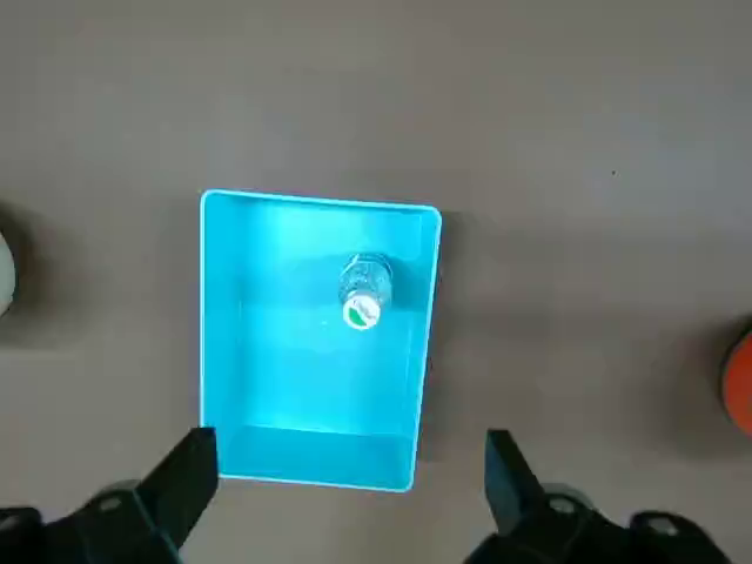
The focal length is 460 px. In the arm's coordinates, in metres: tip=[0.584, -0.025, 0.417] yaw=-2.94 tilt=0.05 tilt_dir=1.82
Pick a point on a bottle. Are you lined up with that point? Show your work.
Bottle: at (367, 275)
Going straight down, the gripper lands at: (372, 298)
Gap right in the picture ≈ -0.007 m
Gap up in the picture ≈ 0.011 m
Picture right, in the arm's axes = (cos(yaw), sin(yaw)) = (cos(-2.94), sin(-2.94)) = (-0.980, -0.200)
Picture up, in the arm's axes = (-sin(yaw), cos(yaw)) = (0.200, -0.980)
Move = gap right · picture right + gap up · picture up = -0.007 · (-0.980, -0.200) + 0.011 · (0.200, -0.980) = (0.009, -0.009) m
Target = tip + move = (0.584, -0.025) + (0.009, -0.009) = (0.593, -0.034) m
Distance to move = √(0.009² + (-0.009)²) = 0.013 m
Lined up (within 0.02 m)? 0.013 < 0.02, so yes
